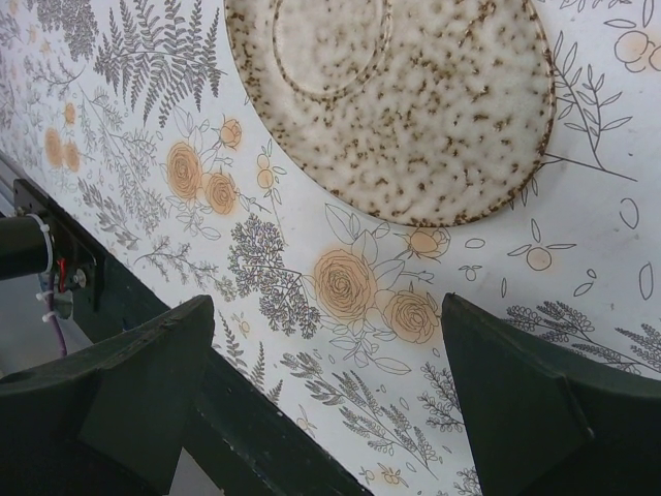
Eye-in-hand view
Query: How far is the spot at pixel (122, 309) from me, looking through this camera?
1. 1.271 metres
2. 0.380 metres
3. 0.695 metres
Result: 2.
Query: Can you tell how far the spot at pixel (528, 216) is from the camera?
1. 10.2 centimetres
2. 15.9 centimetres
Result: 2.
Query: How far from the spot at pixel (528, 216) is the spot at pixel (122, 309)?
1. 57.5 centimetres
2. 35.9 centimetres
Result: 2.
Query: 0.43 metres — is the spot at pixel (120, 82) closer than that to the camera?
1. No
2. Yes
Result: 2.
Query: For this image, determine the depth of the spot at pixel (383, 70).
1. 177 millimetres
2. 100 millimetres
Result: 1.
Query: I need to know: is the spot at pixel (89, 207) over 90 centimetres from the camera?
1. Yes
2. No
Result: 2.
